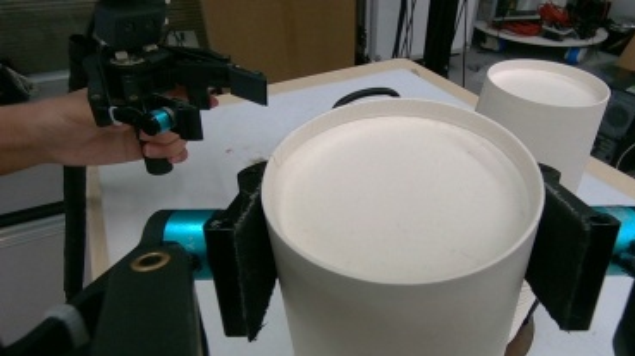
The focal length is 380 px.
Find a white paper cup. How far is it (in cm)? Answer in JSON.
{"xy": [400, 202], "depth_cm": 8.2}
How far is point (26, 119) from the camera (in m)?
0.299
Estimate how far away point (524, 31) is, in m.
2.745
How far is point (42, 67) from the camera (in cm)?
208.4
